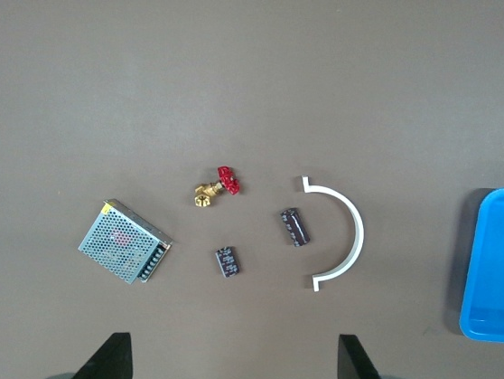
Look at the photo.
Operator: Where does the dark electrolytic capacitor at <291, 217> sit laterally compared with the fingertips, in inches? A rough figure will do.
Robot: 3 inches right
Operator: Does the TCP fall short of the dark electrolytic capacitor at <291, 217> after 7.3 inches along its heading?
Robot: yes
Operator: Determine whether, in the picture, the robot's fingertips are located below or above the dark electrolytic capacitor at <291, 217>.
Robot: below
